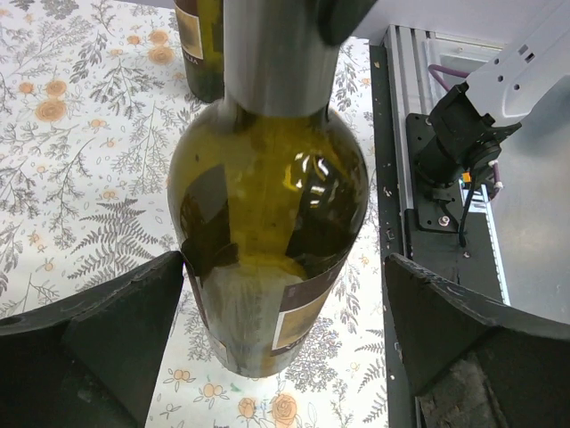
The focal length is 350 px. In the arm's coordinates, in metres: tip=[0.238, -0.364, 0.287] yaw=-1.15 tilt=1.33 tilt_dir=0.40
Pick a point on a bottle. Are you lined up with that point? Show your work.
Bottle: at (268, 186)
Where the gripper would land if it went straight down: (281, 262)
Offset right in the image ≈ -0.010 m
Offset up in the image ≈ 0.001 m
Image right, in the arm's axes = (cos(yaw), sin(yaw)) = (cos(-1.15), sin(-1.15)) = (0.408, -0.913)
Image up, in the arm's axes = (-sin(yaw), cos(yaw)) = (0.913, 0.408)
Move = offset right · image right + offset up · image up = -0.010 · (0.408, -0.913) + 0.001 · (0.913, 0.408) = (-0.003, 0.010) m
Target = tip + move = (0.238, -0.364) + (-0.003, 0.010) = (0.235, -0.354) m
Distance to move = √((-0.003)² + 0.010²) = 0.010 m
Lined up (within 0.02 m)? 0.010 < 0.02, so yes
